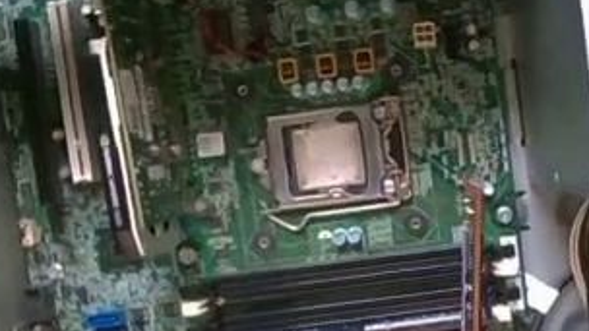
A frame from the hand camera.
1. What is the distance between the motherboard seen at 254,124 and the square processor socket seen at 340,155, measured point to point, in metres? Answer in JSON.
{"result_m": 0.045}
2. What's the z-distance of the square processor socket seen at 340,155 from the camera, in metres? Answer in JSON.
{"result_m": 0.371}
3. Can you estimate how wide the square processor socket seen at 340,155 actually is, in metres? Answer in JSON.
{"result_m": 0.066}
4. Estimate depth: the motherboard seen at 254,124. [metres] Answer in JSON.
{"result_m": 0.376}
